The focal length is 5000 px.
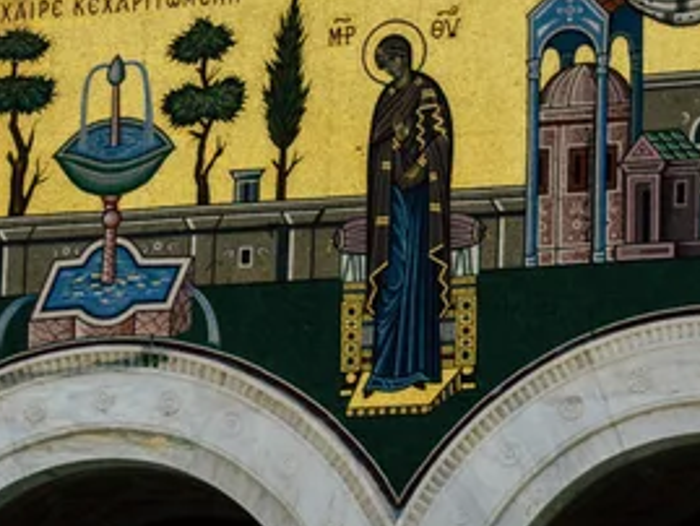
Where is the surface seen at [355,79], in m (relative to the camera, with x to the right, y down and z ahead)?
(0.03, -1.04, 28.39)

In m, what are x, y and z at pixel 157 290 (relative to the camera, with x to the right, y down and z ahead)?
(-1.10, 0.16, 28.51)

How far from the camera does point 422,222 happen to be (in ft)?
92.3

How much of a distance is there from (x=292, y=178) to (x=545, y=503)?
241 centimetres

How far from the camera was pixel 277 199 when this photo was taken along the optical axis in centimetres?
2838

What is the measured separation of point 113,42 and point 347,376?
2472 millimetres

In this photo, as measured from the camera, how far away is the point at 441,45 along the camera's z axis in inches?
1114

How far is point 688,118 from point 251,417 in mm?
2981

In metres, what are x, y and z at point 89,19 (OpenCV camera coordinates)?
(-1.51, -1.41, 28.98)

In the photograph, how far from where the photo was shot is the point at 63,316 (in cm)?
2867

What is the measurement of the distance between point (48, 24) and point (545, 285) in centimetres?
343

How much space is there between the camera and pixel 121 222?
28674 mm

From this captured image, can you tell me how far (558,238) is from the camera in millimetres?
27852

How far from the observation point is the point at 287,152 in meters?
28.4

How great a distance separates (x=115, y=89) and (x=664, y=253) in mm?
3444

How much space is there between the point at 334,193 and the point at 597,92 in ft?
5.29

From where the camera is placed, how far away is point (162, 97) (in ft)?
94.2

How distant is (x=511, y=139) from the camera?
92.0ft
